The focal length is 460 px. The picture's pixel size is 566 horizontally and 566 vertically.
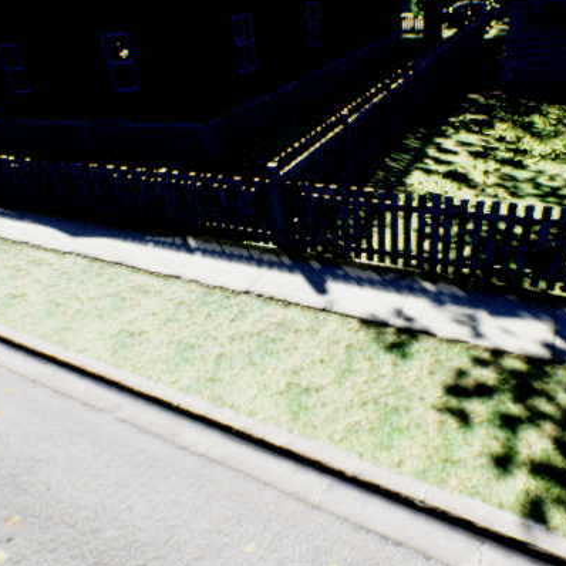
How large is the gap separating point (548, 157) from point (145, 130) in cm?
1090

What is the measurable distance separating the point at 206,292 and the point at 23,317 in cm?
283

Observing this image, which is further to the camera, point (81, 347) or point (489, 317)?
point (81, 347)

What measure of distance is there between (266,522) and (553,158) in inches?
383

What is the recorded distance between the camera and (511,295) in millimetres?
6190

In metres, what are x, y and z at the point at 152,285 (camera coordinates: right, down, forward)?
(-2.11, 0.00, 7.37)

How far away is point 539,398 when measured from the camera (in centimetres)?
478

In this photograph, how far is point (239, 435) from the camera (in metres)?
4.94

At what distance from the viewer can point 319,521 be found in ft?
13.6

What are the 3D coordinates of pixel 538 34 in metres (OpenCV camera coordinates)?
(8.07, -7.88, 13.81)

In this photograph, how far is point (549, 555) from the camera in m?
3.69

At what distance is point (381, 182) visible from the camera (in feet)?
33.1

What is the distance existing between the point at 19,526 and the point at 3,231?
295 inches

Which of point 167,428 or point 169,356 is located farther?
point 169,356

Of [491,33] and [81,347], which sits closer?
[81,347]

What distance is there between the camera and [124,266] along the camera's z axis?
314 inches

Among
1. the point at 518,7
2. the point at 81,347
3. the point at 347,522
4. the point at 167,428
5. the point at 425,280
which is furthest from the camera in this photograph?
the point at 518,7

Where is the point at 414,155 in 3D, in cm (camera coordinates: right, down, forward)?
(331, -325, 1127)

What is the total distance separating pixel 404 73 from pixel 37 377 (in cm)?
1214

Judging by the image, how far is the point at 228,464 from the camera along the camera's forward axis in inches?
185

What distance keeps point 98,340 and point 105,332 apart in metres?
0.18

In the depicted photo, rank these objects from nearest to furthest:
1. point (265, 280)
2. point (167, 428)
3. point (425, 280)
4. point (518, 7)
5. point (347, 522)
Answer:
1. point (347, 522)
2. point (167, 428)
3. point (425, 280)
4. point (265, 280)
5. point (518, 7)

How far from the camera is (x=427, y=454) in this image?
4415mm
